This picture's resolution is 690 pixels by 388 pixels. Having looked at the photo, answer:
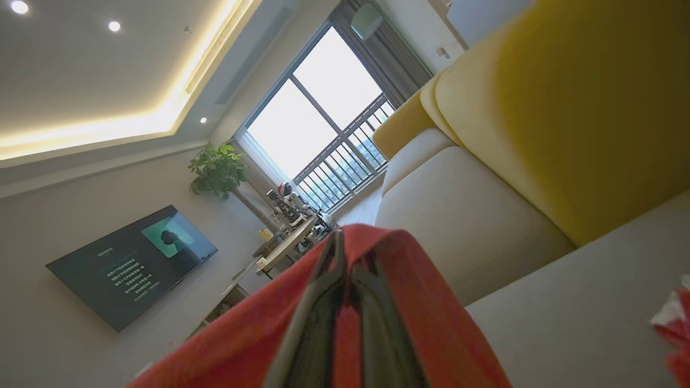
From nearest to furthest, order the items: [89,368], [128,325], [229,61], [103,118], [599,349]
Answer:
[599,349]
[89,368]
[128,325]
[103,118]
[229,61]

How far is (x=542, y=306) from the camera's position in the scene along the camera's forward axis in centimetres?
34.1

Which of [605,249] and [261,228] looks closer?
[605,249]

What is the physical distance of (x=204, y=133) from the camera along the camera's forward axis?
383.8cm

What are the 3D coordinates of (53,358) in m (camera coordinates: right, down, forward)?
(-1.939, 0.944, 1.646)

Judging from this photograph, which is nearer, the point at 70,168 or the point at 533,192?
the point at 533,192

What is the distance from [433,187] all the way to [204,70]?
113.56 inches

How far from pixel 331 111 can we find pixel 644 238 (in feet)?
12.87

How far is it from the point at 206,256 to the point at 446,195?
9.102ft

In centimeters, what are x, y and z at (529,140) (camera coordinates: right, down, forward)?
(31.6, -13.1, 45.3)

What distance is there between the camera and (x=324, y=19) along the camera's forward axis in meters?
3.14

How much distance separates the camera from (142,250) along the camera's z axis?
2.42 metres

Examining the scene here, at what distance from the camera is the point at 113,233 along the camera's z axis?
7.597ft

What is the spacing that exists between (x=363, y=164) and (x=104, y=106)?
301.9 cm

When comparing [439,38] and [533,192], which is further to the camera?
[439,38]

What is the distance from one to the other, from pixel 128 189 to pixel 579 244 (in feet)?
11.47

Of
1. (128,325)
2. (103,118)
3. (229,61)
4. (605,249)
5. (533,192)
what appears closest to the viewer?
(605,249)

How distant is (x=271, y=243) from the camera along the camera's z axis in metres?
3.27

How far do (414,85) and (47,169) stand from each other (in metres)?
3.82

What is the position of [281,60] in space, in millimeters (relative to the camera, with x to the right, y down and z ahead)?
(-835, -2015, 3414)

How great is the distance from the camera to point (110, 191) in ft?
8.38

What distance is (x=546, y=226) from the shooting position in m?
0.54

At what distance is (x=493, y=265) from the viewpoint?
0.55 metres
